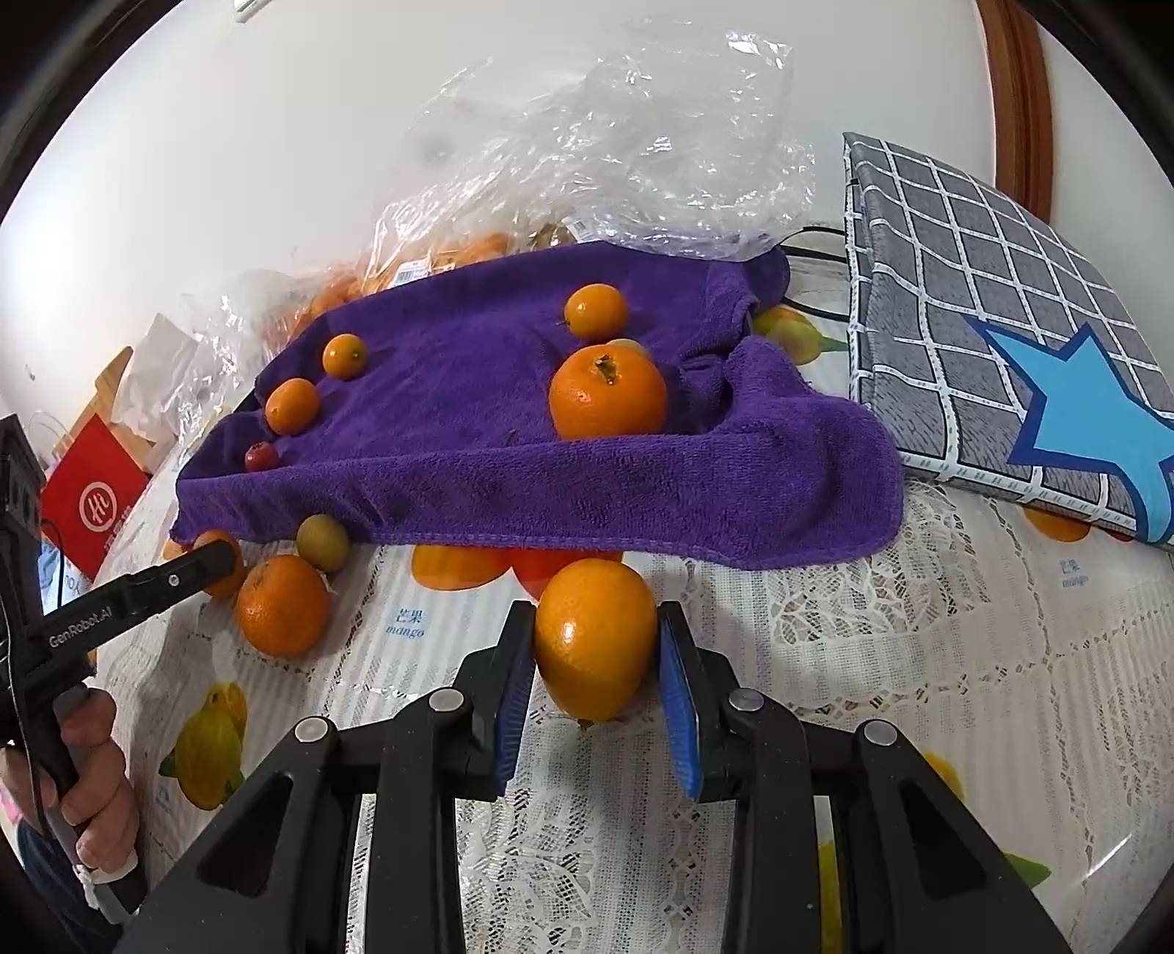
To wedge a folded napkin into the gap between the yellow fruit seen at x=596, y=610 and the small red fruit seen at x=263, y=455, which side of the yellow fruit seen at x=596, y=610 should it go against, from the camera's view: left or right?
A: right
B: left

B

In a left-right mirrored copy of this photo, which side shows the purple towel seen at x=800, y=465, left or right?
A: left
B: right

A

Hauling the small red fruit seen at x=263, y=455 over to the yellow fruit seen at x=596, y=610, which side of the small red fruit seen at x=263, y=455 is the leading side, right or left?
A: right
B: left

A

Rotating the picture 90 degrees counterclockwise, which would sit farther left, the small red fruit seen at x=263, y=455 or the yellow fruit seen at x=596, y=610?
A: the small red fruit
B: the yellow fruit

A

